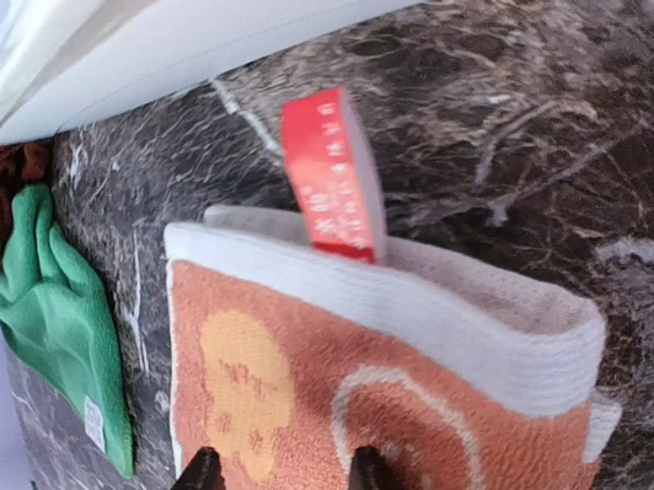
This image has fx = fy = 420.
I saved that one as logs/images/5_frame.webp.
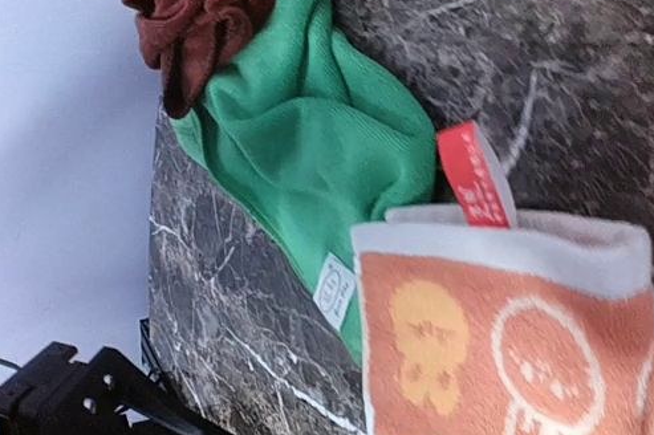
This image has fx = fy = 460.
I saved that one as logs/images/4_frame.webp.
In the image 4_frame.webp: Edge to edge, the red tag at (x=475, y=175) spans 17 mm.
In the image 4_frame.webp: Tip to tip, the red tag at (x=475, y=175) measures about 36 mm.
